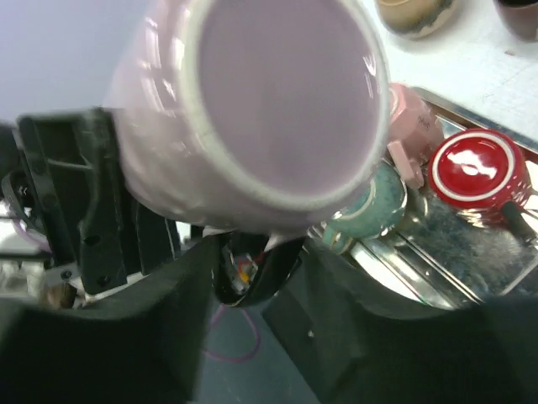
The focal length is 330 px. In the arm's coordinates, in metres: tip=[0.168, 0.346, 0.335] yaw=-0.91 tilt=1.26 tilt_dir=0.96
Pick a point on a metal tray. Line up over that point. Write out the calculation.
Metal tray: at (452, 264)
Where the gripper would land: (450, 275)
Error right in the picture: about 0.004 m
Error up in the picture: about 0.012 m
Picture right, in the arm's axes = (cos(yaw), sin(yaw)) = (cos(-0.91), sin(-0.91)) = (0.614, -0.790)
Picture up, in the arm's axes = (-sin(yaw), cos(yaw)) = (0.790, 0.614)
Move = error right * picture right + error up * picture up = 0.004 * (0.614, -0.790) + 0.012 * (0.790, 0.614) = (0.012, 0.004) m
Goal = tip + move = (0.168, 0.346) + (0.012, 0.004) = (0.180, 0.350) m
Distance to move = sqrt(0.012^2 + 0.004^2) = 0.013 m
Lined up before the move (within 0.02 m)? 0.013 < 0.02, so yes
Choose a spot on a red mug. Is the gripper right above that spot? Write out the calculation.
Red mug: at (479, 176)
Where the gripper would land: (450, 275)
Error right in the picture: about 0.057 m
Error up in the picture: about 0.086 m
Picture right, in the arm's axes = (cos(yaw), sin(yaw)) = (cos(-0.91), sin(-0.91)) = (0.614, -0.790)
Picture up, in the arm's axes = (-sin(yaw), cos(yaw)) = (0.790, 0.614)
Move = error right * picture right + error up * picture up = 0.057 * (0.614, -0.790) + 0.086 * (0.790, 0.614) = (0.103, 0.008) m
Goal = tip + move = (0.168, 0.346) + (0.103, 0.008) = (0.271, 0.354) m
Distance to move = sqrt(0.103^2 + 0.008^2) = 0.103 m
Lined up (within 0.02 m)? 0.103 >= 0.02, so no
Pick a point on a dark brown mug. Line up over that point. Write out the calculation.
Dark brown mug: at (518, 14)
Where the gripper would land: (450, 275)
Error right in the picture: about 0.112 m
Error up in the picture: about 0.257 m
Picture right, in the arm's axes = (cos(yaw), sin(yaw)) = (cos(-0.91), sin(-0.91)) = (0.614, -0.790)
Picture up, in the arm's axes = (-sin(yaw), cos(yaw)) = (0.790, 0.614)
Move = error right * picture right + error up * picture up = 0.112 * (0.614, -0.790) + 0.257 * (0.790, 0.614) = (0.272, 0.069) m
Goal = tip + move = (0.168, 0.346) + (0.272, 0.069) = (0.440, 0.415) m
Distance to move = sqrt(0.272^2 + 0.069^2) = 0.281 m
Lined up before the move (within 0.02 m)? 0.281 >= 0.02, so no
